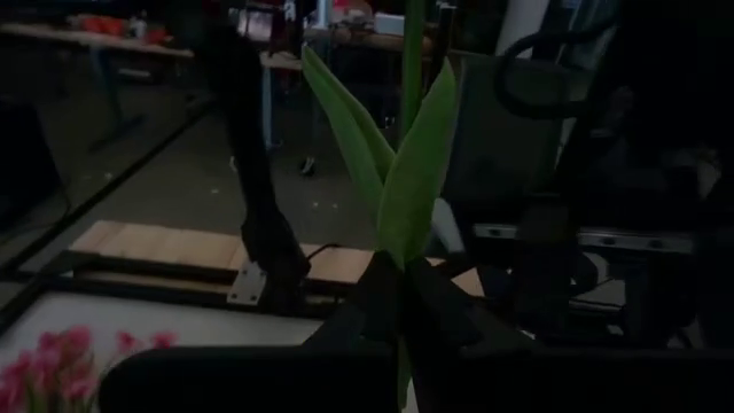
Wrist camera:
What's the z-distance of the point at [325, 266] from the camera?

~0.69 m

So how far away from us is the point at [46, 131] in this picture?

~2.74 m

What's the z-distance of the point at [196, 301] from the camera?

~0.58 m

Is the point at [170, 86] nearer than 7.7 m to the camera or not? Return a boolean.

true

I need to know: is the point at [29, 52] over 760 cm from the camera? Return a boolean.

false

